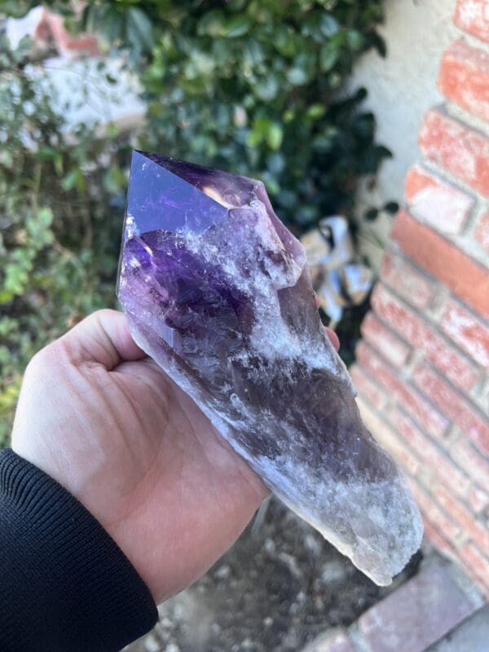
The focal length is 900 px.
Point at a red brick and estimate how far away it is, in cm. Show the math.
Pixel: (425, 338)
Opposite edges: (373, 292), (474, 384)
Size in pixels = sqrt((474 - 373)**2 + (384 - 292)**2) = 137 px
True size ~ 14.0 cm
Distance = focal length * true size / size in pixels = 900 * 14.0 / 137 = 92.0 cm
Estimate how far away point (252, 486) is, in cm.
79.5
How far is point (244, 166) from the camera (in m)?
1.04
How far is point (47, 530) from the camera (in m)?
0.67
